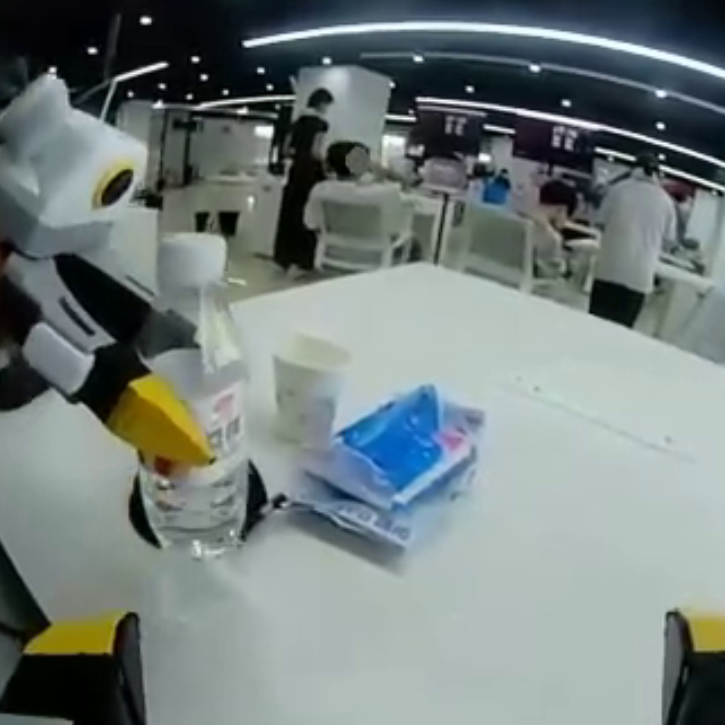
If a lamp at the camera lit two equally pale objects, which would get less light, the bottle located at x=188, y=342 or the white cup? the white cup
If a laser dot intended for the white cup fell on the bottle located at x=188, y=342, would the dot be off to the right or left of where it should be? left
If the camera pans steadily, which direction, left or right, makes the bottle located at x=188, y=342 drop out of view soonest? right
